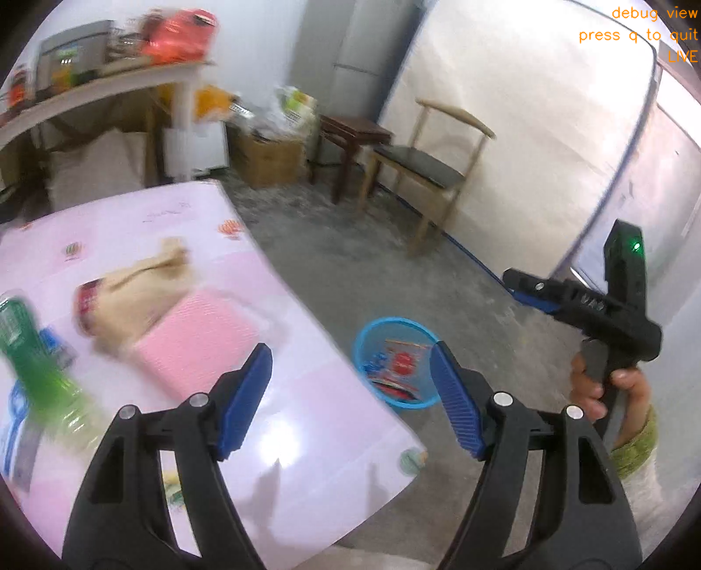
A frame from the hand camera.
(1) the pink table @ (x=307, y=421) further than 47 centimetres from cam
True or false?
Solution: false
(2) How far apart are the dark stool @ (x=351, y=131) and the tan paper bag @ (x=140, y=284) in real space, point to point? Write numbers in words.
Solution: one hundred twenty-three centimetres
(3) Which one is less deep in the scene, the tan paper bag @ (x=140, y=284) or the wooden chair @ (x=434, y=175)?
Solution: the tan paper bag
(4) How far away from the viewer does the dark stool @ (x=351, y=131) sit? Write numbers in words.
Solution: one hundred seventeen centimetres
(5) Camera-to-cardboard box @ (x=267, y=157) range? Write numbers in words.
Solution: one hundred twenty-seven centimetres
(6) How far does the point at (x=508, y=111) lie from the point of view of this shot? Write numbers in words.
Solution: one hundred one centimetres
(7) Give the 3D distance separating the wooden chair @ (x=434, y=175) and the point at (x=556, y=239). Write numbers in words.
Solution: seventy-one centimetres
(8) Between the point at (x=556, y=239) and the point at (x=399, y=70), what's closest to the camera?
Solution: the point at (x=556, y=239)
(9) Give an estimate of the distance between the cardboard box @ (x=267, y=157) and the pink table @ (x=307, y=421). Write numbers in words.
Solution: one hundred thirty-seven centimetres
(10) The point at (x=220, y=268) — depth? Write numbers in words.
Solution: thirty-two centimetres
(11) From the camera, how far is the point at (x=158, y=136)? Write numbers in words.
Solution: one hundred two centimetres
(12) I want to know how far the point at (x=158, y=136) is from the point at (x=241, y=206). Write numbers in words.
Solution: sixty-seven centimetres
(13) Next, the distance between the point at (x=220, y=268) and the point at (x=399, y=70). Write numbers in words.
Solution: one hundred eighty-five centimetres
